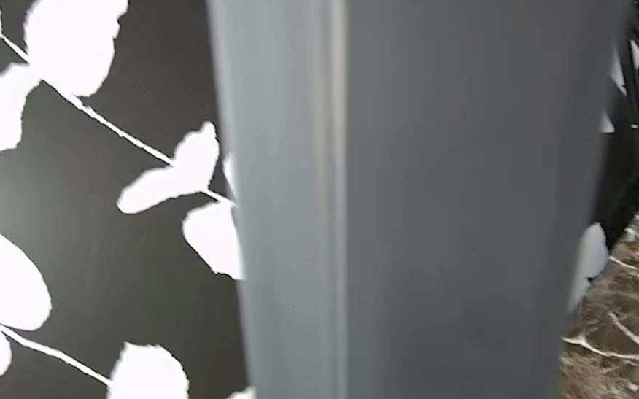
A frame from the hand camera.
[request] Checking: how far is pixel [18, 163] from my camera right now? Tell me briefly.
[reply] 47.9 cm, roughly.
[request] I want to know how far pixel [8, 312] is from the camera. Tell me briefly.
[reply] Somewhere near 49.2 cm.
[request] What's the range from the camera to pixel [3, 335]? Tell me briefly.
[reply] About 49.4 cm from the camera.
[request] the depth at pixel [195, 291]? Tell me briefly.
[reply] Depth: 52.3 cm.
[request] How distant is pixel [18, 163] from pixel [175, 143]? Tell me briefly.
[reply] Approximately 13.2 cm.
[request] What's the camera depth reading for pixel [214, 128]? Answer in a sentence.
[reply] That's 50.6 cm.
[request] depth of pixel [175, 143]
Answer in a sentence.
[reply] It's about 50.1 cm away.
[request] Depth of pixel [28, 194] from the viewer? Tell me briefly.
[reply] Roughly 48.3 cm.
